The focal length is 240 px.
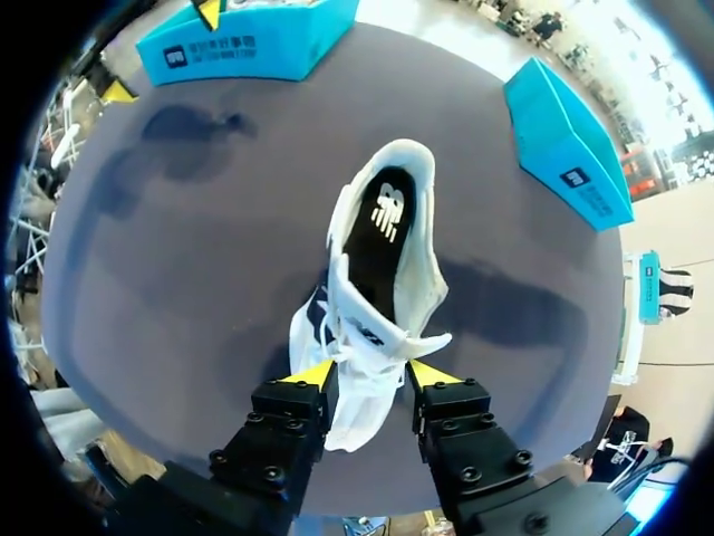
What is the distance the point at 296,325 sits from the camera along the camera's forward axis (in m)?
0.221

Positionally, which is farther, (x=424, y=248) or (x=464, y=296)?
(x=464, y=296)

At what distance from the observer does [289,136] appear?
0.829ft

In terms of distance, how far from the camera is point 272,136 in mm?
247

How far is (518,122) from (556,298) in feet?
1.201

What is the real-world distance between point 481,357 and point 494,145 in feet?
1.170

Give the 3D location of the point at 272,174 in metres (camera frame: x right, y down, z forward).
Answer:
(-0.119, -0.119, 0.244)

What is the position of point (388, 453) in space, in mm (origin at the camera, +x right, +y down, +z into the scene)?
(21, 232, 239)

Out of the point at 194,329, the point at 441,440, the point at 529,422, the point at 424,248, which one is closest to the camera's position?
the point at 441,440

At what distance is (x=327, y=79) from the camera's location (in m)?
0.274

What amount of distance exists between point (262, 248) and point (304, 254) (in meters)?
0.047

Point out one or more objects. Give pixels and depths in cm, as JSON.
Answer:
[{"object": "black insole", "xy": [385, 223], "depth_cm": 22.5}]

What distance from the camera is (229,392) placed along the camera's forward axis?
206 millimetres

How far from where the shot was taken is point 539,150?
11.54 inches

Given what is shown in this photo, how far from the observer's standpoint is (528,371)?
11.93 inches

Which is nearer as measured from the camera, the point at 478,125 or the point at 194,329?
the point at 194,329

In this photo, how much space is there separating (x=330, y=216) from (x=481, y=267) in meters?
0.207

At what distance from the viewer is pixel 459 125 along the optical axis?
320 mm
